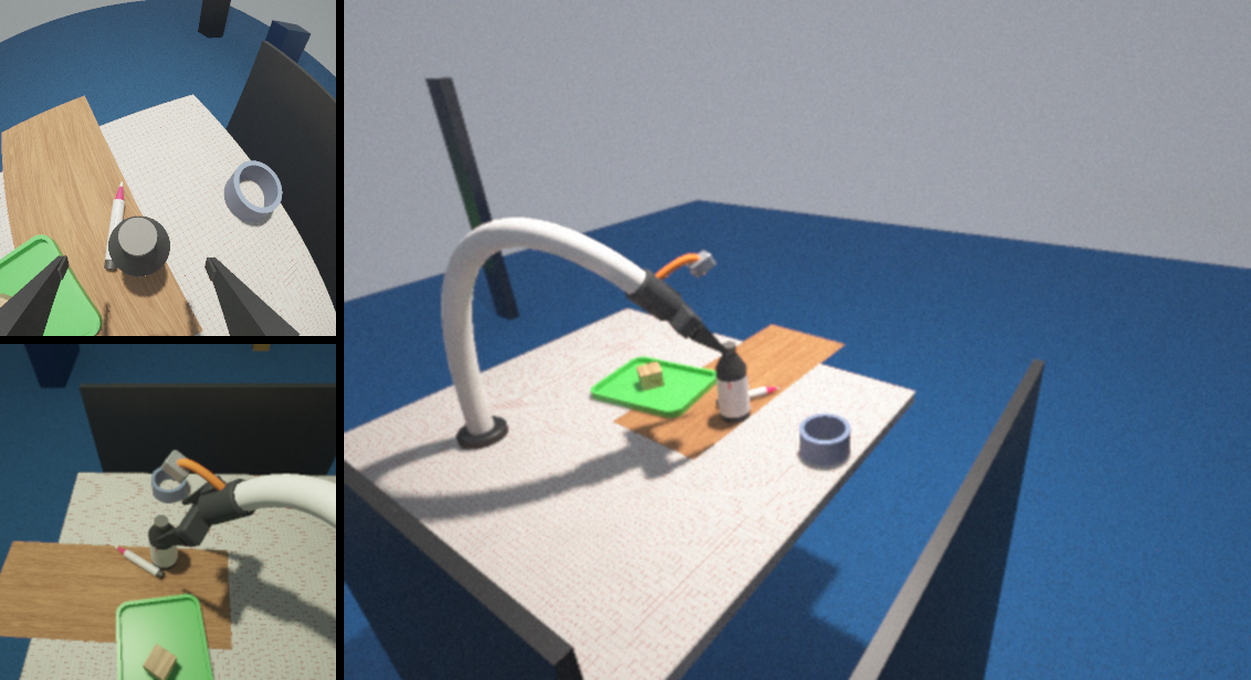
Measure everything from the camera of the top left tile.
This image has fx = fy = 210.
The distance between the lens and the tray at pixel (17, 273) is 9.4 inches.
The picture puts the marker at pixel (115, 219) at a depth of 11.6 inches.
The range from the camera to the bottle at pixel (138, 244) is 5.7 inches.
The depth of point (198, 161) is 15.1 inches.
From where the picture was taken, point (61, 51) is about 84.7 inches away.
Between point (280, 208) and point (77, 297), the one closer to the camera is point (77, 297).
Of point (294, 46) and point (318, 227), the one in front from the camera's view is point (318, 227).
